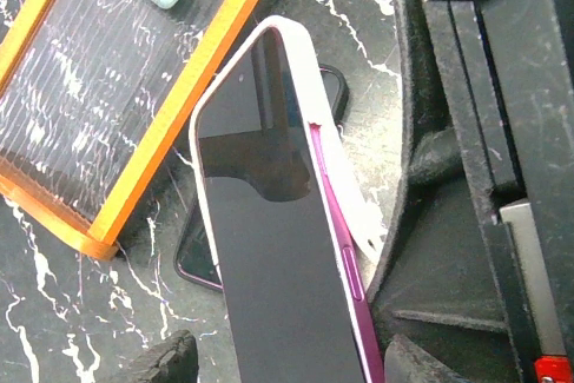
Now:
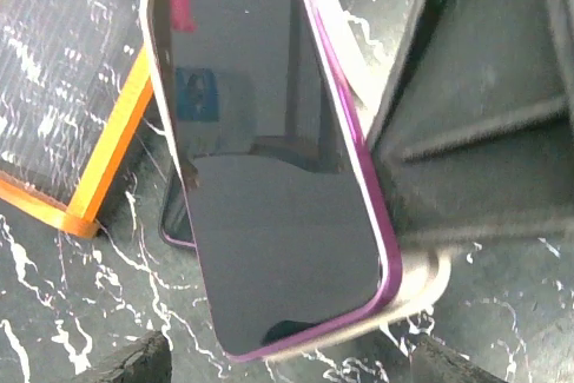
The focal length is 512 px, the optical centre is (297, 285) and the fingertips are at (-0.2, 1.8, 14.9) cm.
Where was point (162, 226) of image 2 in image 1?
[177, 257]
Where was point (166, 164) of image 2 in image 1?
[189, 195]
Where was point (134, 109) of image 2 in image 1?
[166, 136]
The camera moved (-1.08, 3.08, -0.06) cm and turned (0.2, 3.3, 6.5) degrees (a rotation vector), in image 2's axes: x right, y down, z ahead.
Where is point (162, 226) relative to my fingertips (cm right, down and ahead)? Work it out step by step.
In image 1: (177, 257)
Lens distortion: small
Corrected for the turn = (177, 257) rotated by (-0.2, -3.3, -6.5) degrees = (143, 274)
Shift in y = 274 - 226 = 48 px
Pixels from centre = 274 - 285 = -11 px
Depth = (focal length · move down - pixels from centre · move ahead) / shift = (512 · 3.08 - (-11) · (-0.06)) / 48 = (1576.96 - 0.66) / 48 = 1576.3 / 48 = 32.8 cm
Right of the camera = (x - centre x) · depth / focal length = (162 - 297) · 32.8 / 512 = -8.6 cm
Down from the camera = (y - centre y) · depth / focal length = (226 - 285) · 32.8 / 512 = -3.8 cm
Offset = (right, down, depth) - fingertips = (-8.6, -3.8, 32.8) - (-0.2, 1.8, 14.9) = (-8.4, -5.6, 17.9) cm
Between the fingers? no
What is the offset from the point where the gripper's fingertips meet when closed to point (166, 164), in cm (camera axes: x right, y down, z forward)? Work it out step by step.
In image 1: (189, 195)
Lens distortion: small
Corrected for the turn = (189, 195) rotated by (-0.2, -3.3, -6.5) degrees = (148, 210)
Shift in y = 210 - 164 = 46 px
Pixels from centre = 210 - 285 = -75 px
Depth = (focal length · move down - pixels from centre · move ahead) / shift = (512 · 3.08 - (-75) · (-0.06)) / 46 = (1576.96 - 4.5) / 46 = 1572.46 / 46 = 34.2 cm
Right of the camera = (x - centre x) · depth / focal length = (166 - 297) · 34.2 / 512 = -8.8 cm
Down from the camera = (y - centre y) · depth / focal length = (164 - 285) · 34.2 / 512 = -8.1 cm
Offset = (right, down, depth) - fingertips = (-8.8, -8.1, 34.2) - (-0.2, 1.8, 14.9) = (-8.6, -9.9, 19.3) cm
Between the fingers? no
